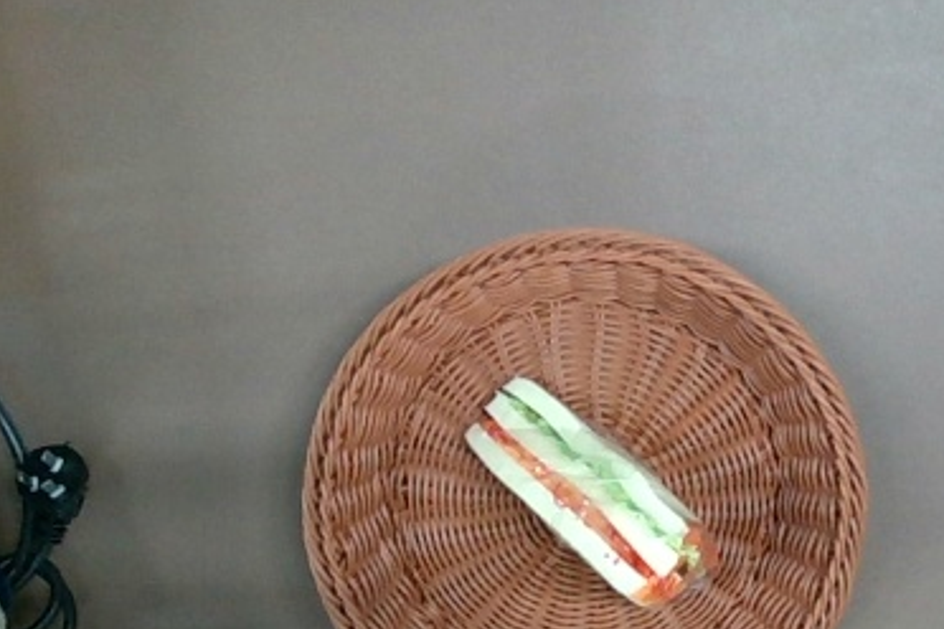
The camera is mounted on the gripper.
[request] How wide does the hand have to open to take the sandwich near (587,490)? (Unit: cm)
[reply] 5.2 centimeters
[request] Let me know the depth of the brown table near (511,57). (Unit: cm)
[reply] 51.9 centimeters
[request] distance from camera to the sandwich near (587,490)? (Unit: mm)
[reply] 465 millimeters
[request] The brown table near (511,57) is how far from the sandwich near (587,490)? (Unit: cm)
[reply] 23.6 centimeters
